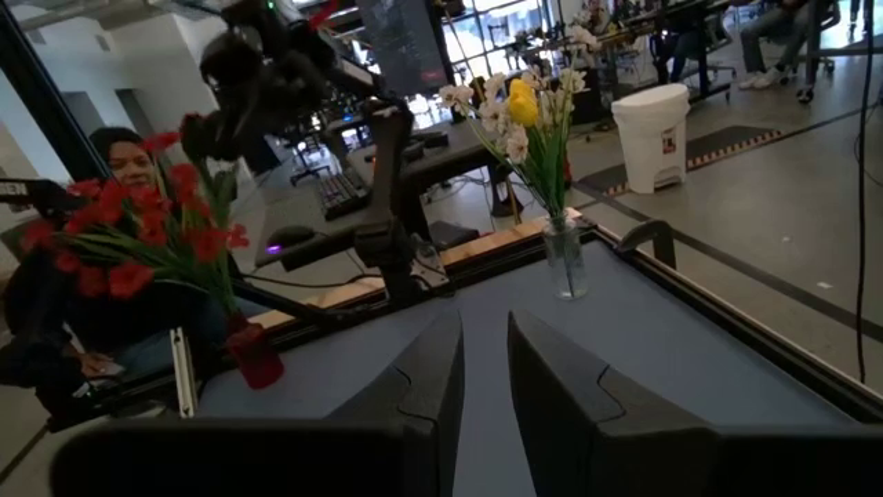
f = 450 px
[request] After an up-down flip of the picture, where would the yellow bud at (522, 105) sit relative to the red vase at (262, 367): right or left?
[reply] right
[request] If someone viewed this photo upside down, would the red vase at (262, 367) look higher than the yellow bud at (522, 105) to them?
[reply] yes
[request] Which direction, left or right, would a camera pan that heads toward the red vase at (262, 367)?
[reply] left
[request] Would the white waste bin at (651, 111) be left of centre in a horizontally flipped copy of this image?
[reply] yes
[request] At the same range, which of the red vase at (262, 367) or the white waste bin at (651, 111) would return fewer points to a depth camera?
[reply] the red vase
[request] Which half of the picture would contain the white waste bin at (651, 111), left or right, after a flip that keeps the top and bottom edges where they are?
[reply] left
